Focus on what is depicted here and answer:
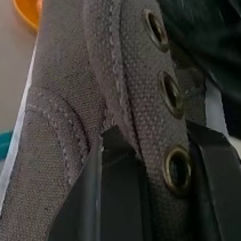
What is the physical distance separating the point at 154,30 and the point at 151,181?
0.094 ft

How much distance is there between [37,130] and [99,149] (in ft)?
0.110

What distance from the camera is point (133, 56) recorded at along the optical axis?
3.02 inches

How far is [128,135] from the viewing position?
0.251 feet

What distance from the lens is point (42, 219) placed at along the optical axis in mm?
98

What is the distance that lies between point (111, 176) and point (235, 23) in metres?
0.048

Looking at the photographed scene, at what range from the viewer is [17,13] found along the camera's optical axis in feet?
1.669

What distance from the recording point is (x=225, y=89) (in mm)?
96

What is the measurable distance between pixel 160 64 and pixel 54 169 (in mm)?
38

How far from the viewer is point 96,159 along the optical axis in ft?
0.244

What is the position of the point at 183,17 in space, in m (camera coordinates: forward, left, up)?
(0.101, -0.014, 0.023)

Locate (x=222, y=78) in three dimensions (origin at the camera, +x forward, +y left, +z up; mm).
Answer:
(94, -21, 9)

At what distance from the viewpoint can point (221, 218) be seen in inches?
2.52

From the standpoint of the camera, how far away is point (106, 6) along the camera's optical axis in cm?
8.0

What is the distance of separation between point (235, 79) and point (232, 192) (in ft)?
0.112

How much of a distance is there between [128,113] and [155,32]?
0.059 ft

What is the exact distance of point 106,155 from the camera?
75 mm

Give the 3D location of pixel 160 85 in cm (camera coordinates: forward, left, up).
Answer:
(7.7, -0.7, 0.6)
